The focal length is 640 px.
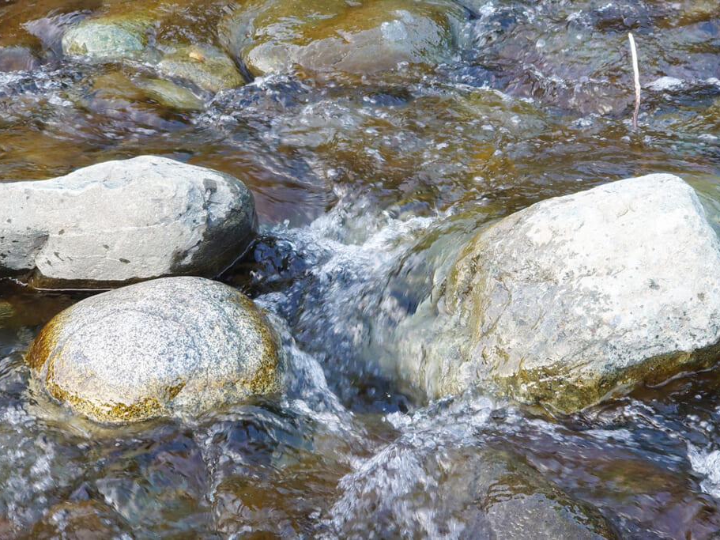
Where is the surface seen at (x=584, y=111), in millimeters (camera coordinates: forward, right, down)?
(7391, 2604, -1834)

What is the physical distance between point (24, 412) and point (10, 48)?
6719mm

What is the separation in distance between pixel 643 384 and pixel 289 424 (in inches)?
84.6

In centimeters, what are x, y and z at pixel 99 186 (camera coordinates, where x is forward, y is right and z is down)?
(477, -195, -63)

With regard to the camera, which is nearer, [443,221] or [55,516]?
[55,516]

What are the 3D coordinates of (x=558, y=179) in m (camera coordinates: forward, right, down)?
(5.86, 1.82, -0.84)

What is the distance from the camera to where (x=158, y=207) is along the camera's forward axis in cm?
472

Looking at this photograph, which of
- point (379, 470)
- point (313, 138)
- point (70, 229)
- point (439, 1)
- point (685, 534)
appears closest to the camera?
point (685, 534)

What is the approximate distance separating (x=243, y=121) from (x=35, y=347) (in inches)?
156

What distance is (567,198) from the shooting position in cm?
404

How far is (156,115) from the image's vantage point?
7432 millimetres

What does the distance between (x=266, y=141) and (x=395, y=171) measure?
1.57 m

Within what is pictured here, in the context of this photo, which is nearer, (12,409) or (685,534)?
(685,534)

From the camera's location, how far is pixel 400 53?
833 centimetres

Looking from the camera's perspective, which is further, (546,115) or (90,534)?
(546,115)

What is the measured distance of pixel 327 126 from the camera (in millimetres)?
7189

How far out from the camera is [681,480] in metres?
3.35

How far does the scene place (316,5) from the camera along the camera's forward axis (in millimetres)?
9214

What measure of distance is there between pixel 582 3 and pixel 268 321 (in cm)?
724

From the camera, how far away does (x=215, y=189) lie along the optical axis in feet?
16.5

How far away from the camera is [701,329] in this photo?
3.63 meters

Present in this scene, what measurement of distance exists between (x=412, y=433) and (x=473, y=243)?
137cm

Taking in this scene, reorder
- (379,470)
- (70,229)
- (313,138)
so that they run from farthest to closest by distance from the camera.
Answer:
(313,138) → (70,229) → (379,470)
